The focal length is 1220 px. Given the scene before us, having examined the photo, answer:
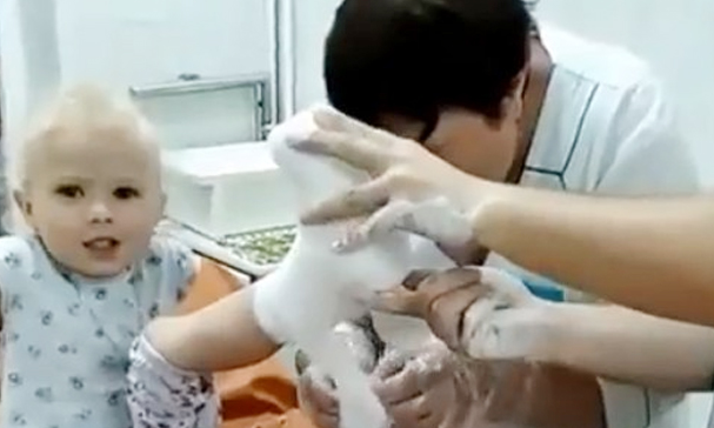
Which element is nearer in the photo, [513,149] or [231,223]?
[513,149]

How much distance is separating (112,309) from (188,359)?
207mm

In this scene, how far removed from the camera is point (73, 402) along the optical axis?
1449 millimetres

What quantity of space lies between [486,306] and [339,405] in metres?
0.27

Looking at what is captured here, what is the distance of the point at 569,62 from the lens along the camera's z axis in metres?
1.25

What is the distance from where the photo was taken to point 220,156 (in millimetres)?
2403

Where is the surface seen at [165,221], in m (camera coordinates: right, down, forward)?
(-0.26, 0.01, 1.63)

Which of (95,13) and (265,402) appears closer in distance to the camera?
(265,402)

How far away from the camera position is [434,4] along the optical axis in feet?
3.41

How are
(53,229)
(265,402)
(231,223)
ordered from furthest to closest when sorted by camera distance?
(231,223), (265,402), (53,229)

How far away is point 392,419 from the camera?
118 cm

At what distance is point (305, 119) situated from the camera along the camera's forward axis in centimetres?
92

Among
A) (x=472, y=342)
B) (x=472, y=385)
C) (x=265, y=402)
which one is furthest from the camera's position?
(x=265, y=402)

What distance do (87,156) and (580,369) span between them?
623mm

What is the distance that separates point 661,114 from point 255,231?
120 centimetres

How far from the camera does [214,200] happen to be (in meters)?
2.25

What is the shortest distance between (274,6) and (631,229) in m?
1.93

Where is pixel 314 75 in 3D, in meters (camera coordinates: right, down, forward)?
(-0.09, -0.28, 2.48)

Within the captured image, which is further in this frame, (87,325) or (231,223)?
(231,223)

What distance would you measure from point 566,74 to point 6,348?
740 millimetres

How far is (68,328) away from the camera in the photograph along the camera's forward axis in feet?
4.75

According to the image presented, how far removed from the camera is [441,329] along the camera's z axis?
1.01m

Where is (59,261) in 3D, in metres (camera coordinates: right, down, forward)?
(-0.36, 0.06, 1.46)
